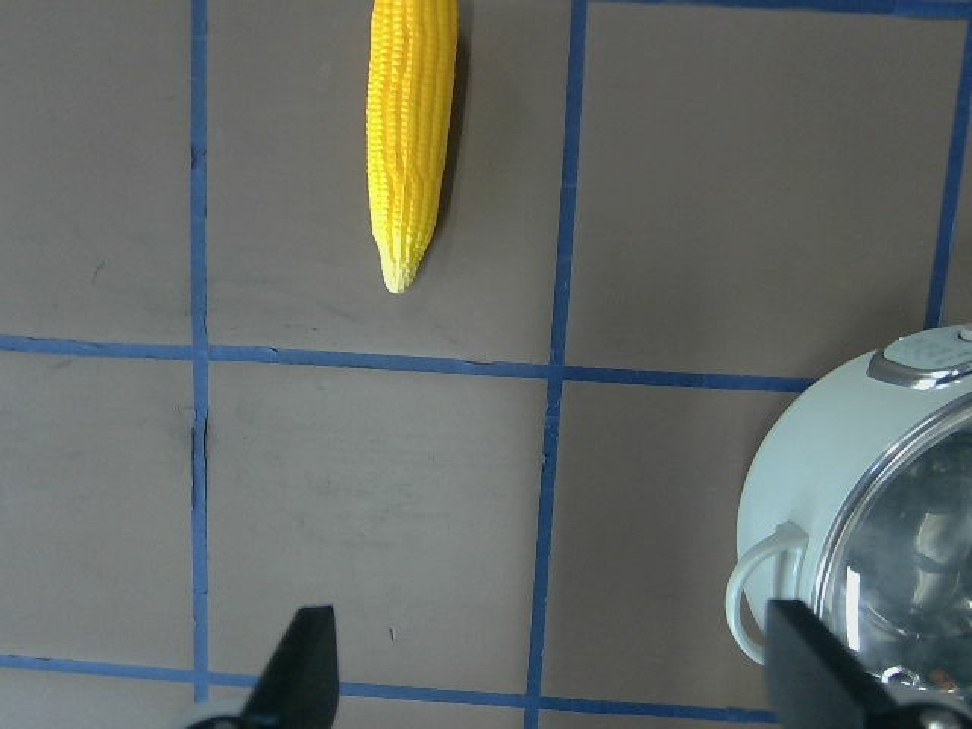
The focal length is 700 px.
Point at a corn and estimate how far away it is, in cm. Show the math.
Location: (413, 31)
Endpoints: (367, 143), (445, 147)
Span in the image = √((445 - 367)² + (147 - 143)²) = 78 px
Actual span ≈ 4.6 cm
Depth = focal length · actual span / span in the image = 700 · 4.6 / 78 = 41.3 cm
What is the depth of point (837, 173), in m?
0.44
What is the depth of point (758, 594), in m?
0.40
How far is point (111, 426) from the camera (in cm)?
48.5
